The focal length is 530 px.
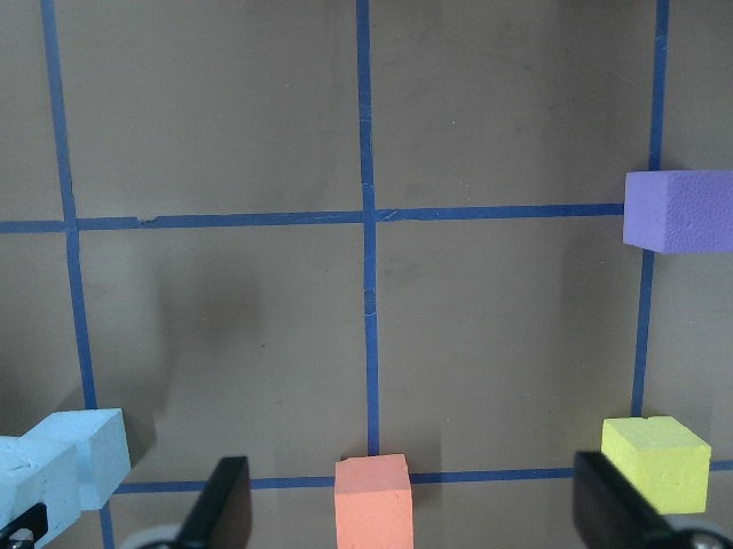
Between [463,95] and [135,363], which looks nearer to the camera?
[463,95]

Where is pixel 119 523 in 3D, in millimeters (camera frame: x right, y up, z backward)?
(-228, -228, -486)

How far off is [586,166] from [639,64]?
88 mm

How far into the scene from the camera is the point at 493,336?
46.2cm

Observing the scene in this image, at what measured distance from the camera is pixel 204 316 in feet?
1.486

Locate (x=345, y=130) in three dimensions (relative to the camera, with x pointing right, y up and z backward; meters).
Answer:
(-0.019, 0.116, -0.429)

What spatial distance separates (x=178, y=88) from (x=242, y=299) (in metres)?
0.176

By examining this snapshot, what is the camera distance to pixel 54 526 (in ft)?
1.193

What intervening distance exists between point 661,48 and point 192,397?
484 mm

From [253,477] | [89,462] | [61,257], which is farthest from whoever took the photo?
[253,477]

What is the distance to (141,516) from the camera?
485mm

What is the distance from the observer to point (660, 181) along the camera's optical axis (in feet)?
1.287

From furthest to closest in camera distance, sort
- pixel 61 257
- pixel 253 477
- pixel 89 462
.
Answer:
1. pixel 253 477
2. pixel 61 257
3. pixel 89 462

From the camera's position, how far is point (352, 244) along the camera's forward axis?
445 mm

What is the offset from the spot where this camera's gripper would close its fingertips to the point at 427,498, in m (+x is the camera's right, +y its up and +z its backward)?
(0.042, -0.147, -0.327)

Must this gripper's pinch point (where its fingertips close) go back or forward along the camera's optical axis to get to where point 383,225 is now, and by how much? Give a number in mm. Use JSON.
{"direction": "forward", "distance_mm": 283}

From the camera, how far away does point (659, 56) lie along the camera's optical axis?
0.424m

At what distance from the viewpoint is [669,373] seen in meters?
0.471

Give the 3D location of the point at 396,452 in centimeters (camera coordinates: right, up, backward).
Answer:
(2.5, -16.0, -47.8)

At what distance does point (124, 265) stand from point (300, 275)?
5.78 inches

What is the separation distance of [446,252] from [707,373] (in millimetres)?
260

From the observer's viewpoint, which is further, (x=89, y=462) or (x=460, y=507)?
(x=460, y=507)

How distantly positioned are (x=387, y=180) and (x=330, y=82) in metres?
0.089

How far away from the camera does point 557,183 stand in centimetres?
44.0

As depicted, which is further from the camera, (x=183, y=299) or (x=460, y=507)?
(x=460, y=507)

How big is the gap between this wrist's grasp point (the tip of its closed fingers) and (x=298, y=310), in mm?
304

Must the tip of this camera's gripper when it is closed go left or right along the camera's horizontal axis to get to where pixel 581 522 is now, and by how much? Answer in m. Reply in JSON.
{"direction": "right", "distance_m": 0.044}
